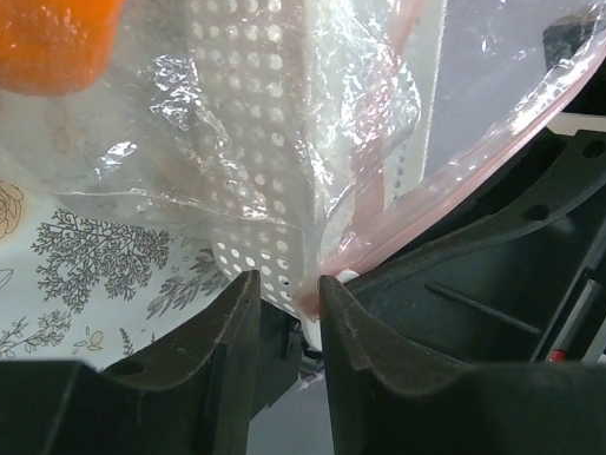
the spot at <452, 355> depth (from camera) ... 171 mm
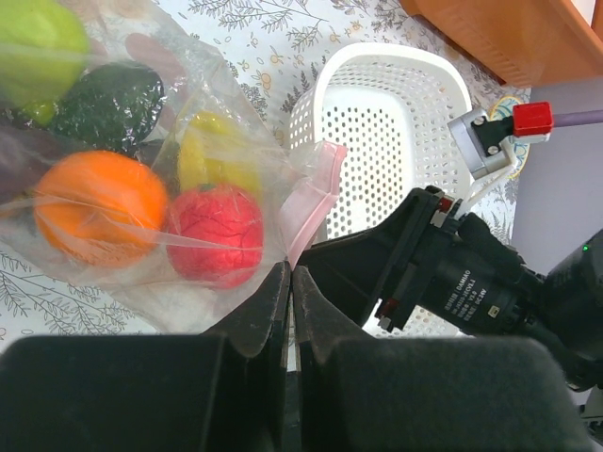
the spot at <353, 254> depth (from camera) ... 250 mm
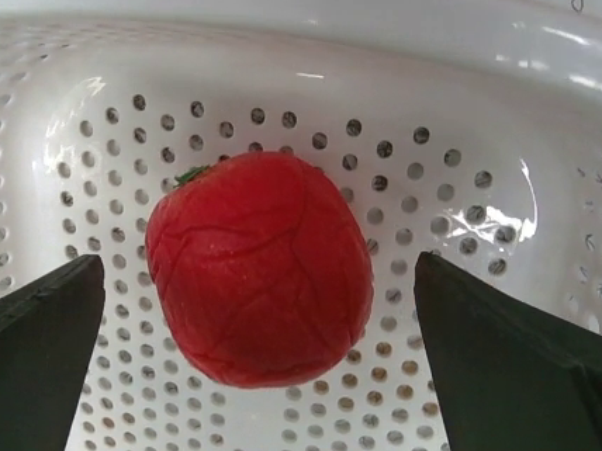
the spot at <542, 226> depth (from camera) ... 180 mm
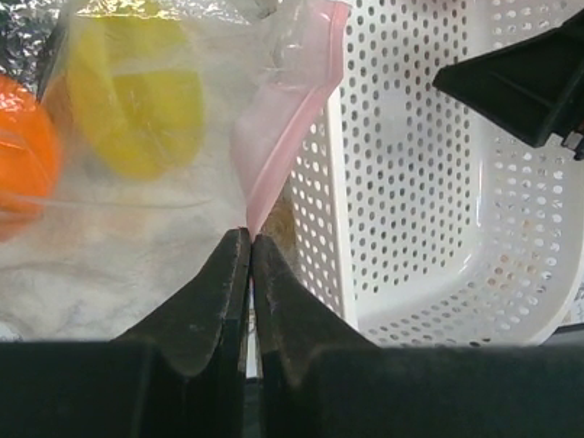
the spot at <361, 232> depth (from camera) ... 432 mm
